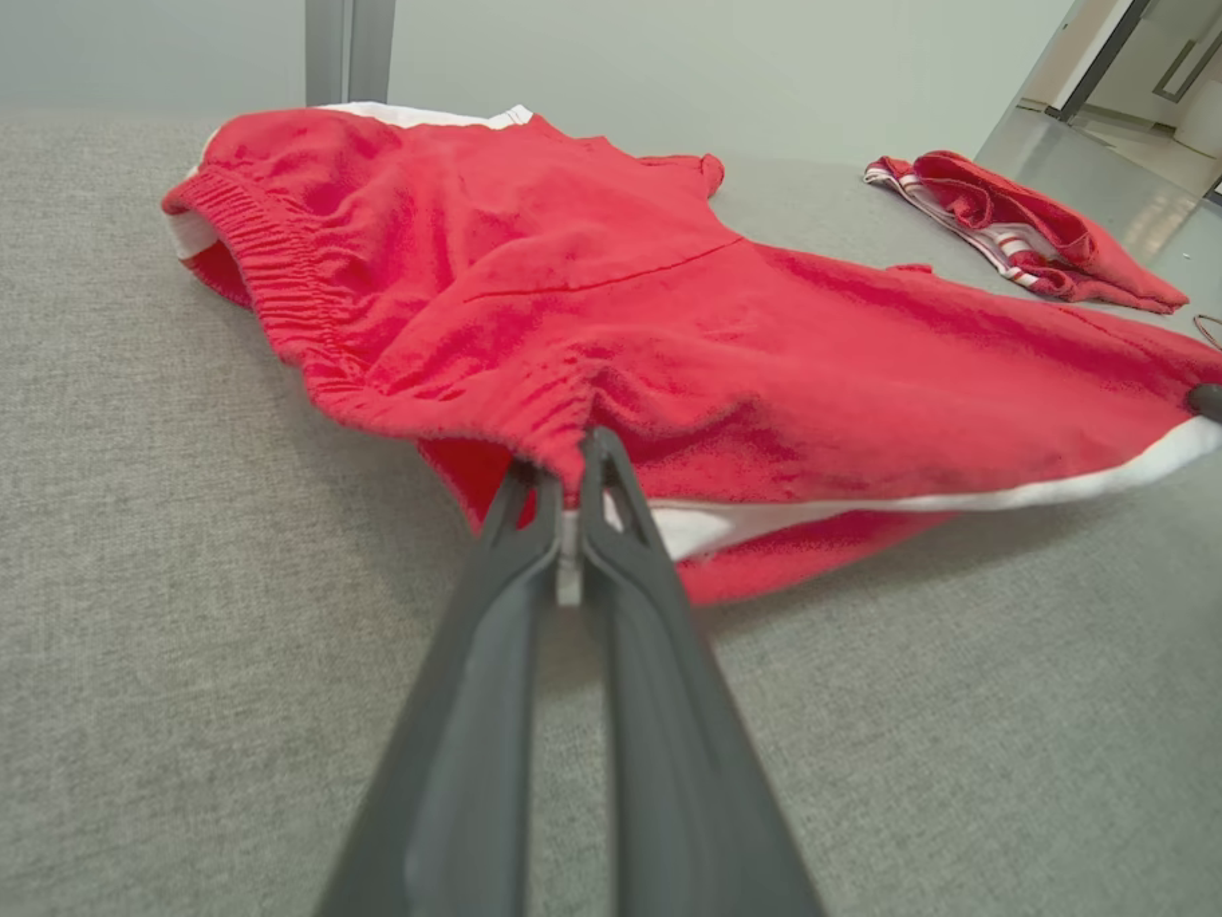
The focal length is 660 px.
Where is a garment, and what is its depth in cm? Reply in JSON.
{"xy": [1052, 251], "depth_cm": 40.5}
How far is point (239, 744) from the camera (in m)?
0.126
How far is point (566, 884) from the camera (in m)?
0.125
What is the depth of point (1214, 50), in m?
3.516
